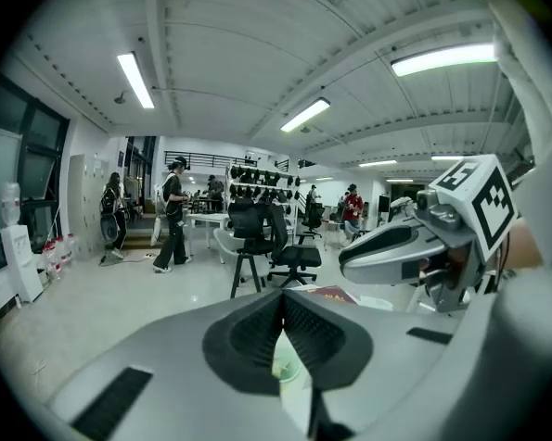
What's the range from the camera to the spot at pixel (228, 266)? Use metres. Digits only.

2.132

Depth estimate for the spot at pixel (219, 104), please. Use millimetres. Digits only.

2044

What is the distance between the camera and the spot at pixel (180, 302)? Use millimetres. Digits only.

1199

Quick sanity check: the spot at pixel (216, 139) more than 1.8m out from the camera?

Yes

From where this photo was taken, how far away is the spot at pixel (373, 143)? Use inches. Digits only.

115.2

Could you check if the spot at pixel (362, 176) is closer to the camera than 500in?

Yes

